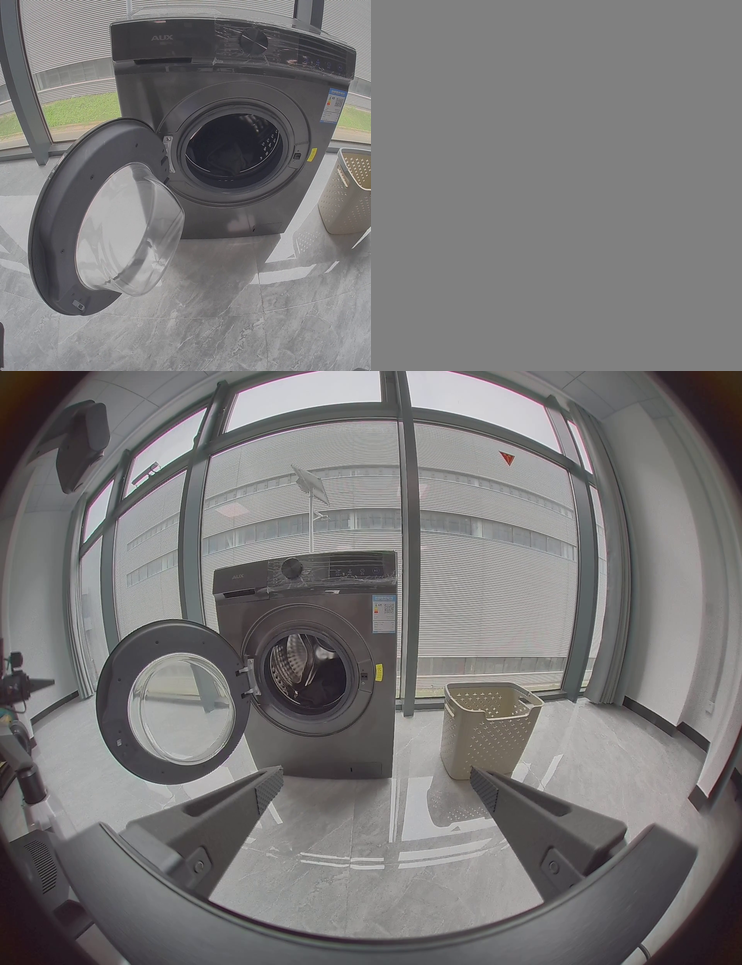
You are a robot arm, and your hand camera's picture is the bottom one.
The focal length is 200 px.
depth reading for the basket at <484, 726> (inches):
25.1
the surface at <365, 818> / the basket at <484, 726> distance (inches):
20.7
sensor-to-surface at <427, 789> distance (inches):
27.9
